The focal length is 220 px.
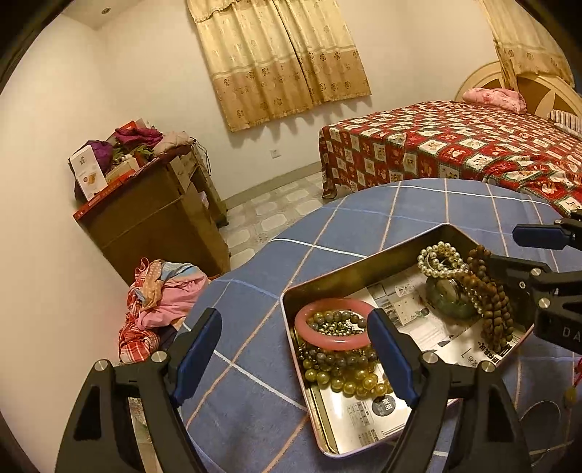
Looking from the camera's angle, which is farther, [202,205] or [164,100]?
[164,100]

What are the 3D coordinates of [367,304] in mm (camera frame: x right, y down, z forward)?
(73, 53, 207)

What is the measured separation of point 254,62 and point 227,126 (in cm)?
67.8

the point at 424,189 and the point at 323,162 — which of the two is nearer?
the point at 424,189

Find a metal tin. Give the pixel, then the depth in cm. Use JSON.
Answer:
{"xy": [324, 280], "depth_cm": 20.8}

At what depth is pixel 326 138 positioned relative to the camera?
1264mm

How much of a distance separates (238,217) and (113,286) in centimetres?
128.7

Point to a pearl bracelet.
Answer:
(440,260)

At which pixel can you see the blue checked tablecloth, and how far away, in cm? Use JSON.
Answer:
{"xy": [418, 207], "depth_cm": 30.8}

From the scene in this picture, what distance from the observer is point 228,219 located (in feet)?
6.652

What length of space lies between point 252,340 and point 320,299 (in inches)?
3.24

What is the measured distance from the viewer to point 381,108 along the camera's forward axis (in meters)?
2.038

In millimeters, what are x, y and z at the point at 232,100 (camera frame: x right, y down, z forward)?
(-544, -1341, 1615)

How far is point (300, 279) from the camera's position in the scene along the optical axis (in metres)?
0.270

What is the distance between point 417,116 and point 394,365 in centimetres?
135.4

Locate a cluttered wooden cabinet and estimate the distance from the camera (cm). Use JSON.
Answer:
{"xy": [153, 204], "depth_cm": 88.6}

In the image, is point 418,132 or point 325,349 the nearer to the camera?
point 325,349

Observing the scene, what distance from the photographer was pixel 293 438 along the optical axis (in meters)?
0.131

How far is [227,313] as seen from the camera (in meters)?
0.256

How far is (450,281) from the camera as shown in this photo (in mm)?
166

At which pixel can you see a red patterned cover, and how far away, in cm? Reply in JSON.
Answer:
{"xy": [455, 146], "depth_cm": 47.9}

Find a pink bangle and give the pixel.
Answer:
(333, 340)

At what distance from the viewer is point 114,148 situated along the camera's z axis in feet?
3.037
